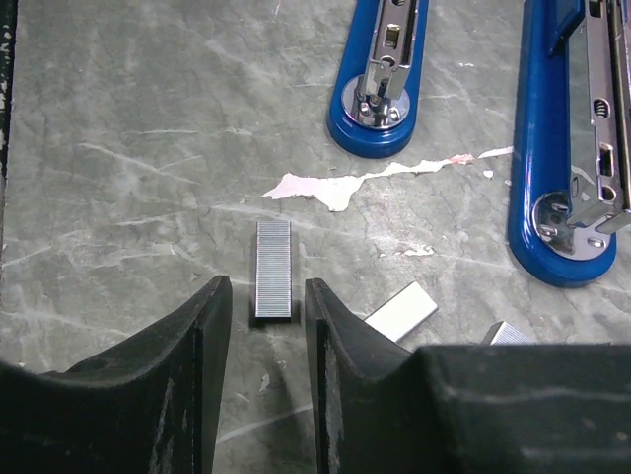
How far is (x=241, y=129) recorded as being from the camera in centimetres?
18.1

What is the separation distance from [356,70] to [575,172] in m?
0.094

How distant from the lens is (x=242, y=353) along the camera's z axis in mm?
145

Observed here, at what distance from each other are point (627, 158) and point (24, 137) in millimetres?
231

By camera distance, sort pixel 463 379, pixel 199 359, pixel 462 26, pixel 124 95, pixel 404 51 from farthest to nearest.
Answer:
1. pixel 462 26
2. pixel 124 95
3. pixel 404 51
4. pixel 199 359
5. pixel 463 379

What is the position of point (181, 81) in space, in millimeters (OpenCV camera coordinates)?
(-61, -70, 189)

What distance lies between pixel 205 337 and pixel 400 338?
2.84 inches

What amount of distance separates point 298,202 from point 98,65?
0.116 metres

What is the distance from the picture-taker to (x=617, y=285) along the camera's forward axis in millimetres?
165

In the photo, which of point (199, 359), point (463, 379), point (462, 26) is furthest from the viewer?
point (462, 26)

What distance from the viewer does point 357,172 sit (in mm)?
177

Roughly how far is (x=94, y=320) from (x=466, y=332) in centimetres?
13.1

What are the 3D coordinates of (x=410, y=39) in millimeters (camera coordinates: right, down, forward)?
(36, -74, 163)

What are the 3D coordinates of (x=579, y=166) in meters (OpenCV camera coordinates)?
(0.093, -0.025, 0.157)

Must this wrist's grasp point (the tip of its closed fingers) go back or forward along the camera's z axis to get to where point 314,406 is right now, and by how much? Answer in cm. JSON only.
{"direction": "back", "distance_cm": 1.9}

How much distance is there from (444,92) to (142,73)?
137 mm

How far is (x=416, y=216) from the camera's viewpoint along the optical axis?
0.170 m

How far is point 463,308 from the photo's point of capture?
0.516 ft

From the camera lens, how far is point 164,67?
19.2 cm

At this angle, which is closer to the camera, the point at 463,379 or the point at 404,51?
the point at 463,379

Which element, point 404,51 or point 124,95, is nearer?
point 404,51

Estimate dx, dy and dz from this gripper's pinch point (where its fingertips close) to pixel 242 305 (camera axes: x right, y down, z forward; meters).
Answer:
(-0.009, 0.006, 0.003)

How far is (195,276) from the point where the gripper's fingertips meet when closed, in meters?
0.028

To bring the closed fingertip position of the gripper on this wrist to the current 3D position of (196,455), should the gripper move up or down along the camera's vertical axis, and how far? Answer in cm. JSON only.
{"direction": "down", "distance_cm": 3.1}

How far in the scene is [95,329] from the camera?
144 mm

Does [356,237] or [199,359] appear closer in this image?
[199,359]

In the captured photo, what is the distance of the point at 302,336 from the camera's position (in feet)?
0.488
